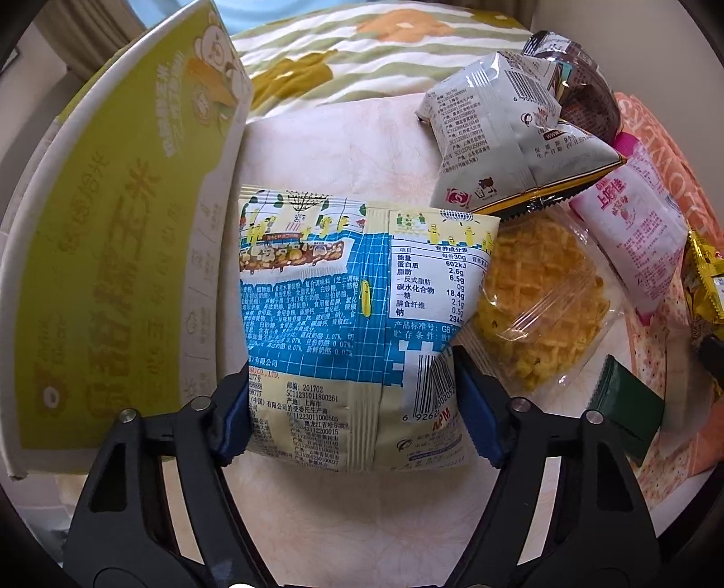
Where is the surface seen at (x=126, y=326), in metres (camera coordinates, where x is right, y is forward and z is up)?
(-0.085, 0.072, -0.018)

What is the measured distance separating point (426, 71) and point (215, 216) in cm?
58.0

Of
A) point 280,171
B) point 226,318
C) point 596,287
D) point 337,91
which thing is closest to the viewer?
point 596,287

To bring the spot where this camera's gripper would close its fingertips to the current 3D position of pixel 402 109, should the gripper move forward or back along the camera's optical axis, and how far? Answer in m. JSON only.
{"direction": "forward", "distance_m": 0.063}

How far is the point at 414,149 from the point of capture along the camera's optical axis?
0.18 m

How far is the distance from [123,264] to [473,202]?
0.494 feet

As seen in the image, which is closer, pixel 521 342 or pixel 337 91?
pixel 521 342

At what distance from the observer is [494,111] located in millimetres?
97

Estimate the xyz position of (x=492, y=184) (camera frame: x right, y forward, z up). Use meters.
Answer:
(0.058, 0.111, 0.042)

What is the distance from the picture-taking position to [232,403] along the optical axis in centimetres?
7.4

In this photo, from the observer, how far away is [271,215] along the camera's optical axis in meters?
0.09

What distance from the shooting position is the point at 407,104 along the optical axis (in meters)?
0.20

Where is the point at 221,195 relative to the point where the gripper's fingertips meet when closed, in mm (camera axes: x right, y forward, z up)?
(-88, 22, 86)

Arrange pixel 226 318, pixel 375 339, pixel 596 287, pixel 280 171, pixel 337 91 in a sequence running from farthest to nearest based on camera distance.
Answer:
pixel 337 91 > pixel 280 171 > pixel 226 318 > pixel 596 287 > pixel 375 339

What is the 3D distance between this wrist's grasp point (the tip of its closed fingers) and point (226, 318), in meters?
0.08

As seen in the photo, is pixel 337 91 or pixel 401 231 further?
pixel 337 91

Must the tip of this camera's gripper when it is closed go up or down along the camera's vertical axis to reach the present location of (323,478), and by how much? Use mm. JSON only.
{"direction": "down", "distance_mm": 65}

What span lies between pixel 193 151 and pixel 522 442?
185 mm

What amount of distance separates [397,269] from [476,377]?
47 millimetres

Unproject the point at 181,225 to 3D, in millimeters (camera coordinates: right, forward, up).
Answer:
(-87, 111, 25)

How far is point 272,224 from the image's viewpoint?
0.09m

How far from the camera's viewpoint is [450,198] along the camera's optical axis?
0.413 ft

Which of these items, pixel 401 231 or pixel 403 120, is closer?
pixel 401 231

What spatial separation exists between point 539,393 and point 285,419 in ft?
0.39

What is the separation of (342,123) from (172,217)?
5.78 inches

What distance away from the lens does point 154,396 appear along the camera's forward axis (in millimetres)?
80

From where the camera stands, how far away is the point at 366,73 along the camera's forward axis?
0.50 m
